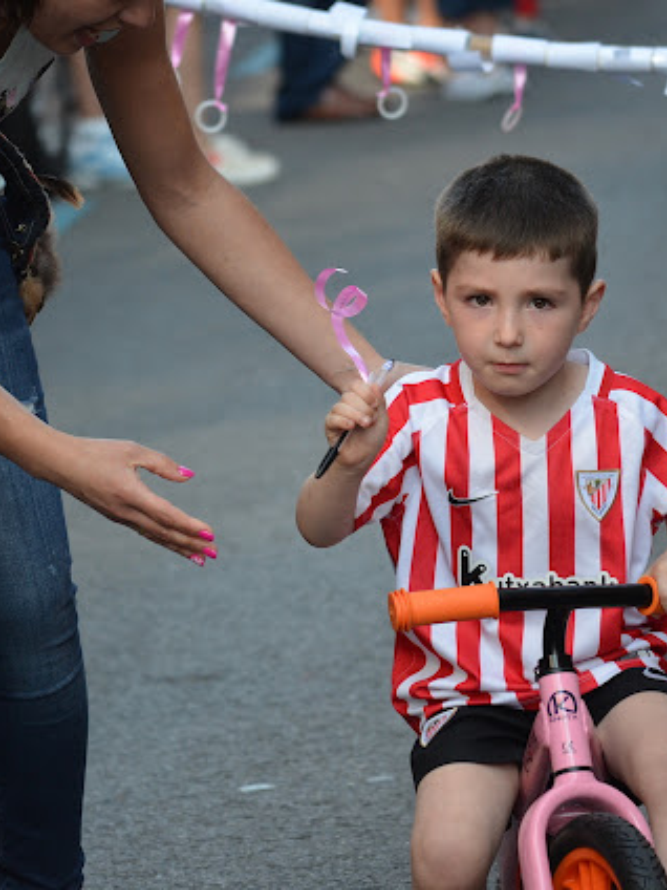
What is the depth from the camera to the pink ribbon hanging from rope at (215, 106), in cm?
881.8
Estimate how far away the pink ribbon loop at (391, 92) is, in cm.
883.2
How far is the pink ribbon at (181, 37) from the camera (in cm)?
882.5
